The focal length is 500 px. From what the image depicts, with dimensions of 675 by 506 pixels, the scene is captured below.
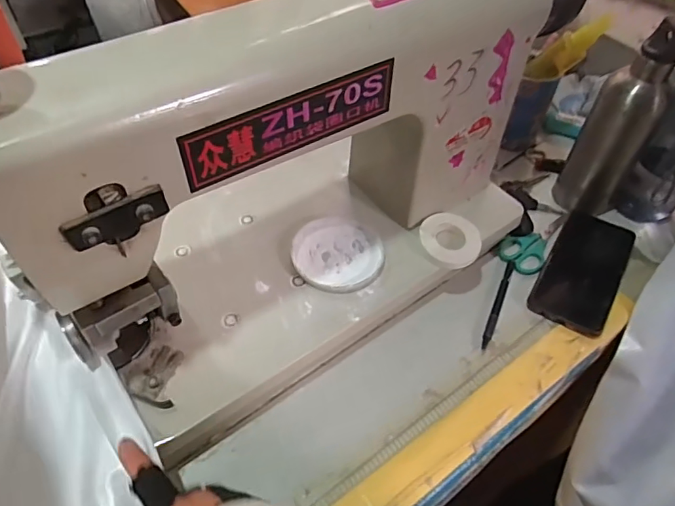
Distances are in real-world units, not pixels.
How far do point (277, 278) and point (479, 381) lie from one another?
222mm

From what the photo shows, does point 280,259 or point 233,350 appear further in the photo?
point 280,259

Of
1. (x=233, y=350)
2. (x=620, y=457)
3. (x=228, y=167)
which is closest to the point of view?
(x=228, y=167)

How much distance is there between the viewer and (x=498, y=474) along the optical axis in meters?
0.902

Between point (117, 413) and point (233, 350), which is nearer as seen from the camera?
point (117, 413)

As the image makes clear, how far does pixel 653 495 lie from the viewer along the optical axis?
1.751 ft

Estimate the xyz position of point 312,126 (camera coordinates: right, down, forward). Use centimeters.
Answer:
(-1.8, -8.9, 35.2)

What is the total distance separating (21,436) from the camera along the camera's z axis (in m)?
0.394

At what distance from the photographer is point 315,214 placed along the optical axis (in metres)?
0.548

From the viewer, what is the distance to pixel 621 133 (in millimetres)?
550

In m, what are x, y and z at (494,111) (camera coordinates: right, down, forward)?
(0.152, -0.137, 0.483)

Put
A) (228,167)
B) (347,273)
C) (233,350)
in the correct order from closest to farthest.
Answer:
(228,167), (233,350), (347,273)

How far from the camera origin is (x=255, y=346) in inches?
17.55

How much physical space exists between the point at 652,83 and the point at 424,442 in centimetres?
42.2

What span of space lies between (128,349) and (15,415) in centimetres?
9.6

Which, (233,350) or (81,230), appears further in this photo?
(233,350)

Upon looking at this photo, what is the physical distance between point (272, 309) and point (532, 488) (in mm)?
644

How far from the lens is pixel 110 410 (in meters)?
0.400

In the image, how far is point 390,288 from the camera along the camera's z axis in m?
0.490

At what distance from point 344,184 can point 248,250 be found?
141 millimetres

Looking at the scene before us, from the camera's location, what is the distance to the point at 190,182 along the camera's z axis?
32.0cm

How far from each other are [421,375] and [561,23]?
0.361 meters

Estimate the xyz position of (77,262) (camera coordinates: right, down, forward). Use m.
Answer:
(-0.161, 0.006, 0.310)
